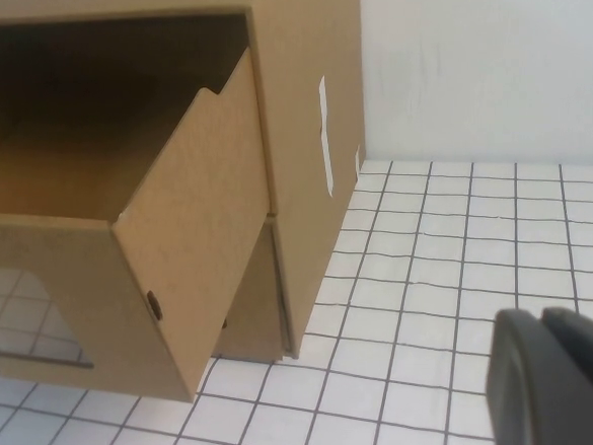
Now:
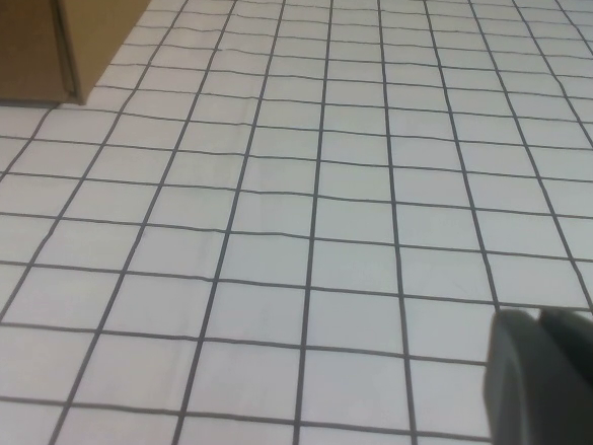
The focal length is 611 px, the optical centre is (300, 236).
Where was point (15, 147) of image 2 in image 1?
[245, 412]
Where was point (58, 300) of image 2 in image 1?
out of view
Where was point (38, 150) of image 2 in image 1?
[263, 417]
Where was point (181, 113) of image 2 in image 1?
[381, 371]
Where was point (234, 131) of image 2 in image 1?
[432, 397]
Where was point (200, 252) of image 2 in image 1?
out of view
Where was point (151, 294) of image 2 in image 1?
out of view
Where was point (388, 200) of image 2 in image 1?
out of view
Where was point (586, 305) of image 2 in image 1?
out of view
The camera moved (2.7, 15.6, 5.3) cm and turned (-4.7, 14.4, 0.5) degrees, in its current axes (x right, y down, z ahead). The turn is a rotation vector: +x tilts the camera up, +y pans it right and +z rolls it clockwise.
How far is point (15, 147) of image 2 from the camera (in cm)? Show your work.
Same point in image 1: (245, 412)
Lens distortion: small
With the camera's turn undone = (245, 412) rotated by (4.7, -14.4, -0.5) degrees = (87, 368)
Parallax in y = 368 - 147 = 221 px
Pixels from centre = 368 - 236 = 132 px
Depth = (focal length × move down - pixels from centre × move ahead) / parallax = (611 × 15.6 - 132 × 5.3) / 221 = (9531.6 - 699.6) / 221 = 8832 / 221 = 40.0 cm
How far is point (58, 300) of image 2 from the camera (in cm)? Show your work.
Same point in image 1: out of view, so can't triangulate
Depth by eye ≈ 30.3 cm
